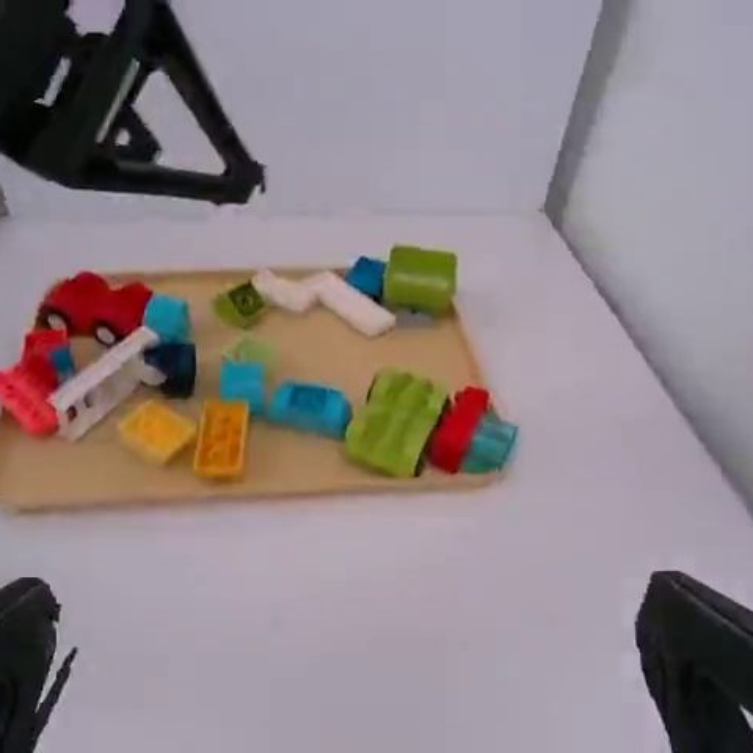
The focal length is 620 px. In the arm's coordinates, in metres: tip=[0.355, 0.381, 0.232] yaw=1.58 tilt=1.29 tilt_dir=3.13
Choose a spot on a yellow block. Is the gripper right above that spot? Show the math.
Yellow block: at (154, 432)
Where the gripper would land: below the picture
Gap right in the picture ≈ -0.123 m
Gap up in the picture ≈ 0.254 m
Picture right, in the arm's axes = (cos(yaw), sin(yaw)) = (cos(1.58), sin(1.58)) = (-0.009, 1.000)
Picture up, in the arm's axes = (-sin(yaw), cos(yaw)) = (-1.000, -0.009)
Move = gap right × picture right + gap up × picture up = -0.123 × (-0.009, 1.000) + 0.254 × (-1.000, -0.009) = (-0.253, -0.125) m
Target = tip + move = (0.355, 0.381) + (-0.253, -0.125) = (0.102, 0.256) m
Distance to move = √((-0.253)² + (-0.125)²) = 0.282 m
Lined up (within 0.02 m)? 0.282 ≥ 0.02, so no
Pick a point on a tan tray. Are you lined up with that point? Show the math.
Tan tray: at (29, 474)
Where the gripper would land: below the picture
Gap right in the picture ≈ -0.208 m
Gap up in the picture ≈ 0.228 m
Picture right, in the arm's axes = (cos(yaw), sin(yaw)) = (cos(1.58), sin(1.58)) = (-0.009, 1.000)
Picture up, in the arm's axes = (-sin(yaw), cos(yaw)) = (-1.000, -0.009)
Move = gap right × picture right + gap up × picture up = -0.208 × (-0.009, 1.000) + 0.228 × (-1.000, -0.009) = (-0.226, -0.210) m
Target = tip + move = (0.355, 0.381) + (-0.226, -0.210) = (0.129, 0.171) m
Distance to move = √((-0.226)² + (-0.210)²) = 0.309 m
Lined up (within 0.02 m)? 0.309 ≥ 0.02, so no
